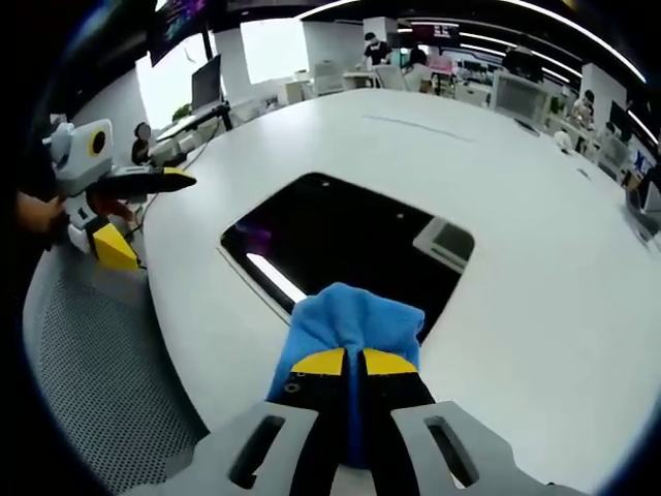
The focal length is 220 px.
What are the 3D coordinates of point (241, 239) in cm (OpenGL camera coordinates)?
(-11.0, 1.5, -21.5)

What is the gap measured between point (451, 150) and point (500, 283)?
10.98 inches

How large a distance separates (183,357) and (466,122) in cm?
74.4

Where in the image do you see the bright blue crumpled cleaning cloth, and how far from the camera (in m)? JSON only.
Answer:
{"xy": [348, 322], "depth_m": 0.123}

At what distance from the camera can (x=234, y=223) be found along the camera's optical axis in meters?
0.235

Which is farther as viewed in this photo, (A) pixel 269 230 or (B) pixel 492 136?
(B) pixel 492 136

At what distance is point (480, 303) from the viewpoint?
14.6cm

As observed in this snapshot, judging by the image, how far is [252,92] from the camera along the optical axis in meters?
3.489

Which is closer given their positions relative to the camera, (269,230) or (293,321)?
(293,321)

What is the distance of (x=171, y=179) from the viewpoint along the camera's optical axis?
0.188 metres

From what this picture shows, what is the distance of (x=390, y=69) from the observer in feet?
4.616

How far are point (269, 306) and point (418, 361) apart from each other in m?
0.119

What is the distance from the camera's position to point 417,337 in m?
0.133

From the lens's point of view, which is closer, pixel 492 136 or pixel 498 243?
pixel 498 243

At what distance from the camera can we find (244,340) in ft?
0.482

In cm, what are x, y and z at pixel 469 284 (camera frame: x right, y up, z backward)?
(10.3, -2.6, -15.8)

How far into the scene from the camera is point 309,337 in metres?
0.129

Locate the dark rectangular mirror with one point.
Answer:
(342, 236)

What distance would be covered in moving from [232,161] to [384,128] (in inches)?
13.16
